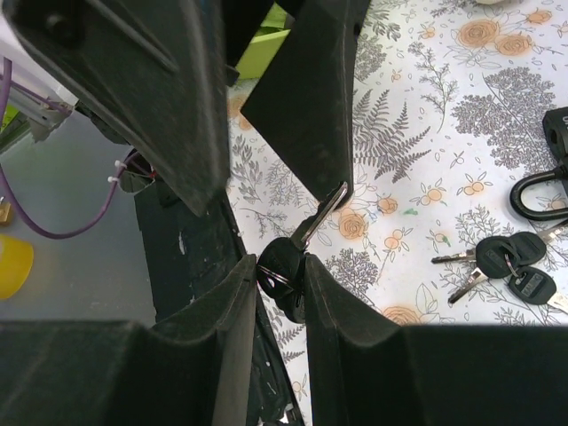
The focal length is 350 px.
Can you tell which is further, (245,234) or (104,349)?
(245,234)

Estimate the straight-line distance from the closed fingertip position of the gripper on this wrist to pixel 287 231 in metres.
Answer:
0.23

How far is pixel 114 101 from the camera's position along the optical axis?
9.8cm

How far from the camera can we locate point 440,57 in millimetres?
383

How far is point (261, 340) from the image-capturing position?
1.128ft

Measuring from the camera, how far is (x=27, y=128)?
0.74 m

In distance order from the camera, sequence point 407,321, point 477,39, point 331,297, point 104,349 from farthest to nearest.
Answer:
point 477,39
point 407,321
point 331,297
point 104,349

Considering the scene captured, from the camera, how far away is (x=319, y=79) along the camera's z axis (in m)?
0.15

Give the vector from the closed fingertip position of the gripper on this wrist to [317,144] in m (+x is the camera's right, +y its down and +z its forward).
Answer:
(0.016, -0.050, 0.001)

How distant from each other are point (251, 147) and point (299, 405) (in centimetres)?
29.5

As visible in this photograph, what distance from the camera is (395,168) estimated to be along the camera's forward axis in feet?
1.16

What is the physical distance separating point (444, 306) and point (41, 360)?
0.998 feet

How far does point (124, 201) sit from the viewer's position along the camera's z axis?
1.671 feet

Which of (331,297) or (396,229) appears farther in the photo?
(396,229)

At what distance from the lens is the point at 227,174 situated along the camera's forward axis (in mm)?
85

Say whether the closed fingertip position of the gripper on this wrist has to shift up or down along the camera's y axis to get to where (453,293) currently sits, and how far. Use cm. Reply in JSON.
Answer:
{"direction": "down", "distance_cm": 4.4}

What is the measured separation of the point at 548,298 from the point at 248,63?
402mm

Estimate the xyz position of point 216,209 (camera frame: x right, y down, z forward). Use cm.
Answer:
(-8.3, -1.0, 43.0)

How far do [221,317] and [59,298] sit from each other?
0.51m

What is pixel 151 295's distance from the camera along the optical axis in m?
0.42

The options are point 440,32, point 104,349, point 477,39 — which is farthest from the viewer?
point 440,32

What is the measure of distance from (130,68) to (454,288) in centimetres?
28.5

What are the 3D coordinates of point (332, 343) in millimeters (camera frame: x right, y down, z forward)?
(9, 24, 66)

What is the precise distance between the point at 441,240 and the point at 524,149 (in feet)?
0.36

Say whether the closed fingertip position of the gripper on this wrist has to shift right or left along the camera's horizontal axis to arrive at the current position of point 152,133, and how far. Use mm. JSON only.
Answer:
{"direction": "left", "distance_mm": 34}

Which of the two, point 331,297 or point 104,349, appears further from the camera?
point 331,297

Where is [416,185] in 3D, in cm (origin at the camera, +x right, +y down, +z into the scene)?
(12.8, -3.0, 33.6)
